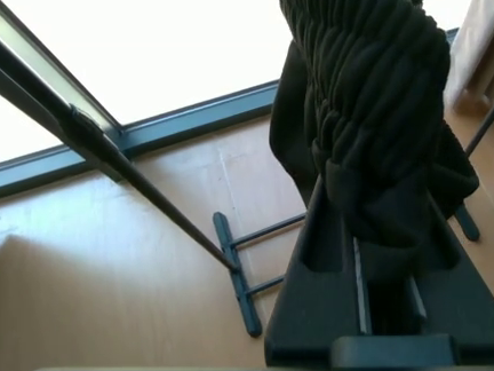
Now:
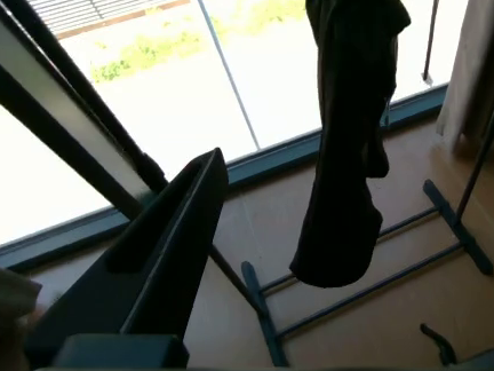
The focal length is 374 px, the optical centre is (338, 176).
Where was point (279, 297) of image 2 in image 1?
[253, 252]
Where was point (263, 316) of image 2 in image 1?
[234, 271]
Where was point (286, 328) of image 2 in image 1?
[260, 285]
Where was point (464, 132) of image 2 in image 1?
[468, 87]
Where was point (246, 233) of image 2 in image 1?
[219, 180]
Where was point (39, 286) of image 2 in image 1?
out of view
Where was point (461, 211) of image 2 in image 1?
hidden
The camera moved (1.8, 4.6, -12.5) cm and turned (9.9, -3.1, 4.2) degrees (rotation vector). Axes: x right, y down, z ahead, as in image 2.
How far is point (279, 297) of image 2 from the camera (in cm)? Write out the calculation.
Match in image 1: (253, 252)
Lens distortion: small
Corrected for the turn = (253, 252) rotated by (-9.9, 3.1, -4.2) degrees = (279, 327)
Shift in y = 327 - 297 = 30 px
Pixels from centre = 327 - 176 = 151 px
Depth = (focal length * move down - pixels from centre * move ahead) / shift = (374 * 4.6 - 151 * (-12.5)) / 30 = (1720.4 - (-1887.5)) / 30 = 3607.9 / 30 = 120.3 cm
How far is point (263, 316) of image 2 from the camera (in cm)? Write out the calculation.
Match in image 1: (234, 271)
Lens distortion: small
Corrected for the turn = (234, 271) rotated by (-9.9, 3.1, -4.2) degrees = (260, 349)
Shift in y = 349 - 316 = 33 px
Pixels from centre = 349 - 176 = 173 px
Depth = (focal length * move down - pixels from centre * move ahead) / shift = (374 * 4.6 - 173 * (-12.5)) / 33 = (1720.4 - (-2162.5)) / 33 = 3882.9 / 33 = 117.7 cm
